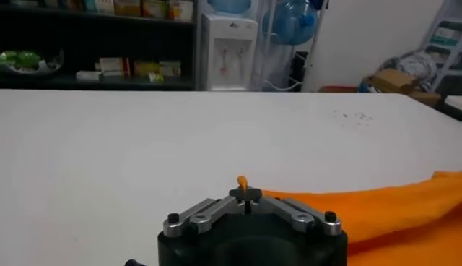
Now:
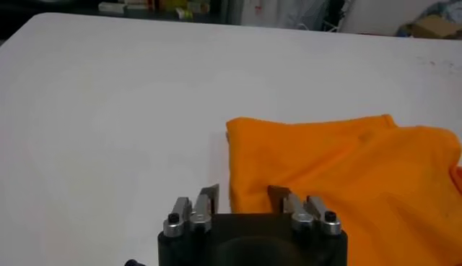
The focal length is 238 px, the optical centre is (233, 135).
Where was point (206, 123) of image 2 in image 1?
[79, 188]
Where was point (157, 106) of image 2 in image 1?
[39, 173]
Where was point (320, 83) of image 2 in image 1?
[219, 141]
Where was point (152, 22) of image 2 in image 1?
[81, 93]
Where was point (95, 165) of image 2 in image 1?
out of view
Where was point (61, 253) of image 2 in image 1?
out of view
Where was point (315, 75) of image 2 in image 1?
[217, 134]
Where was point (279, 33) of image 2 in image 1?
[202, 96]
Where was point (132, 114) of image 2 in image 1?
[6, 182]
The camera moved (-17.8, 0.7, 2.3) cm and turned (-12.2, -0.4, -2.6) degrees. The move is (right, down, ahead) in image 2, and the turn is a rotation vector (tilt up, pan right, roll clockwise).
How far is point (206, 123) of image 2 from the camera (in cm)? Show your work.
Match in image 1: (79, 188)
Lens distortion: small
Corrected for the turn = (79, 188) rotated by (12.2, 0.4, 2.6) degrees = (83, 130)
Parallax in x = 83 - 206 = -123 px
Pixels from centre = 83 - 233 = -150 px
Depth = (focal length * move right - pixels from centre * move ahead) / parallax = (238 * (-17.8) - (-150) * 2.3) / (-123) = (-4236.4 - (-345)) / (-123) = -3891.4 / (-123) = 31.6 cm
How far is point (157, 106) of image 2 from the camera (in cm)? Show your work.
Match in image 1: (39, 173)
Lens distortion: small
Corrected for the turn = (39, 173) rotated by (12.2, 0.4, 2.6) degrees = (43, 113)
Parallax in x = 43 - 157 = -114 px
Pixels from centre = 43 - 233 = -190 px
Depth = (focal length * move right - pixels from centre * move ahead) / parallax = (238 * (-17.8) - (-190) * 2.3) / (-114) = (-4236.4 - (-437)) / (-114) = -3799.4 / (-114) = 33.3 cm
